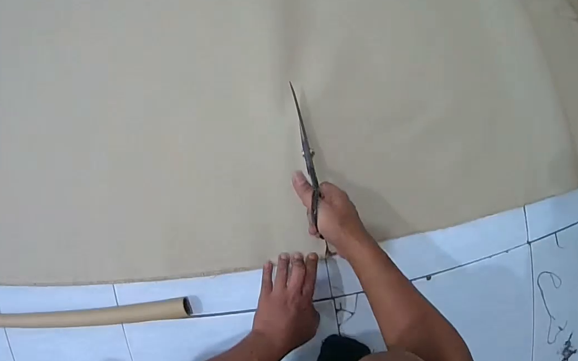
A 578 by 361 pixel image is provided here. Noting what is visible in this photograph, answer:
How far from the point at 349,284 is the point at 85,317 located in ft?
1.730

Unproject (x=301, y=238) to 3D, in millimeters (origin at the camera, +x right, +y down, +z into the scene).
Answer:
(20, 92, 535)

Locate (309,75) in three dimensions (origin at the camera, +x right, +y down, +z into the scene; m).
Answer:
(0.035, -0.179, 0.560)

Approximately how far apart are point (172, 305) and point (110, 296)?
0.147 metres

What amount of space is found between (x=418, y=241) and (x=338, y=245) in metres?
0.196

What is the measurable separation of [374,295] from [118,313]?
1.539 ft

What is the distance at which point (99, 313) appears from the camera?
0.560 meters

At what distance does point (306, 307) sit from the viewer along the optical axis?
0.473m

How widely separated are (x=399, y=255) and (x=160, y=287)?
1.390ft

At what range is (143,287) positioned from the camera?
0.569 m

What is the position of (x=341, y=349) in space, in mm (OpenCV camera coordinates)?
(92, 295, 537)

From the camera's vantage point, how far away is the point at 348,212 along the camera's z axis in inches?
17.78

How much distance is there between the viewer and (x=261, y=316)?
1.488 feet

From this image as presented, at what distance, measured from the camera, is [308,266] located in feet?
1.658

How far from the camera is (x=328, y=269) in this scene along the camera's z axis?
1.808 ft

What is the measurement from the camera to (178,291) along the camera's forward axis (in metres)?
0.559

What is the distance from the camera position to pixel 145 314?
53.8cm
